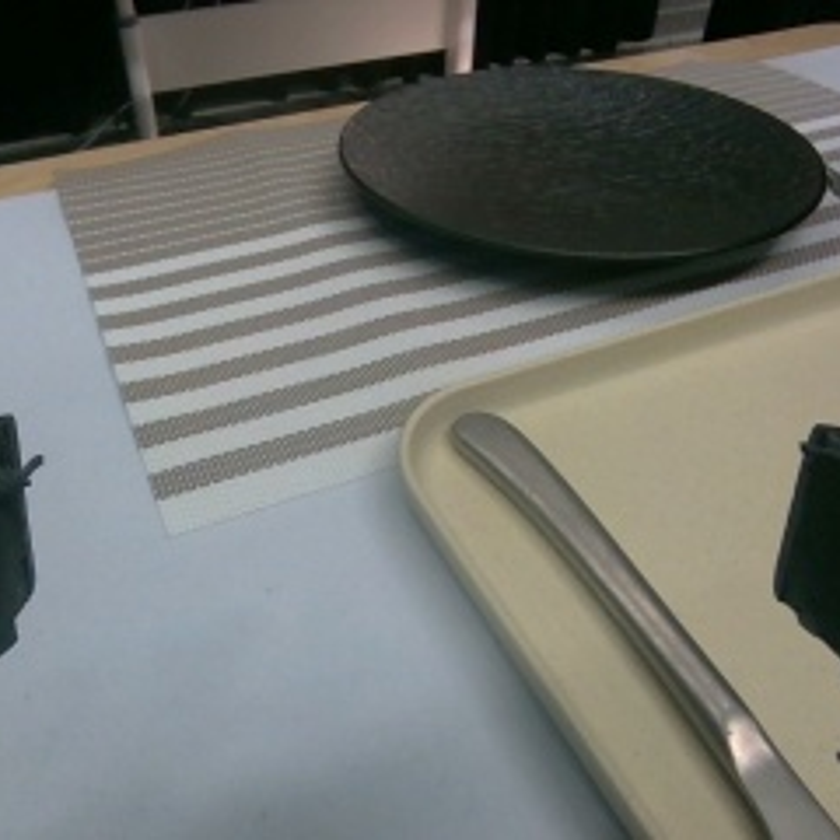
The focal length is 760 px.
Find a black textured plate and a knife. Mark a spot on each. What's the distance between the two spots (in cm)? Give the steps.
Black textured plate: at (551, 162), depth ≈ 36.2 cm
Knife: at (558, 498), depth ≈ 20.4 cm
Offset in the image plane ≈ 15.1 cm
Depth offset = 36.2 - 20.4 = 15.8 cm
Straight-line distance = √(offset in the image plane² + depth offset²) = √(15.1² + 15.8²) = 21.9 cm
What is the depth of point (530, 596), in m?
0.185
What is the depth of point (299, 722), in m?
0.167
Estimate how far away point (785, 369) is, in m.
0.248
